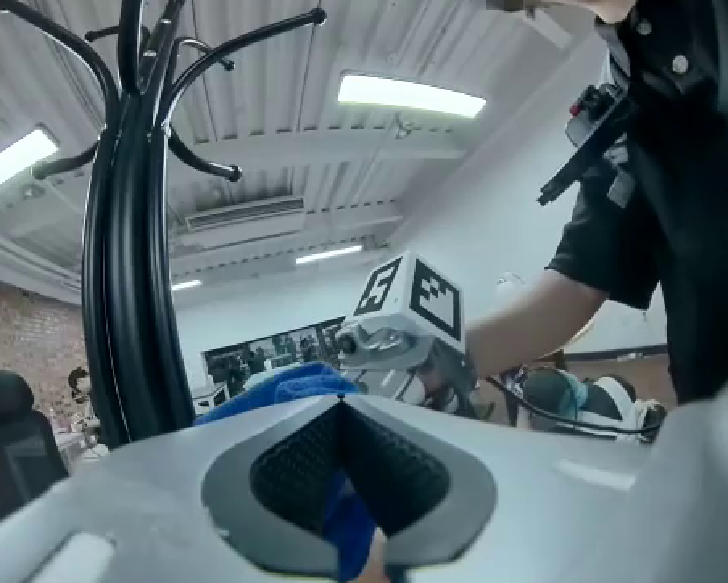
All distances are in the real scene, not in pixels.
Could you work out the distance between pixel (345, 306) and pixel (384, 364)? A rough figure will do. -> The segment joining pixel (345, 306) and pixel (384, 364) has a length of 16 ft.
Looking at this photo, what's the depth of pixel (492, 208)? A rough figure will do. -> Measured from the camera, pixel (492, 208) is 9 ft away.
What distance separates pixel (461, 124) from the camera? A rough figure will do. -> The image puts pixel (461, 124) at a depth of 8 ft.
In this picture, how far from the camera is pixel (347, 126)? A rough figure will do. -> Seen from the camera, pixel (347, 126) lies at a depth of 7 ft.
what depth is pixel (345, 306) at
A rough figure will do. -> The camera sees pixel (345, 306) at a depth of 16 ft.
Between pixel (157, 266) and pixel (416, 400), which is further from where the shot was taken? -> Of pixel (416, 400) and pixel (157, 266), the one sitting further away is pixel (416, 400).
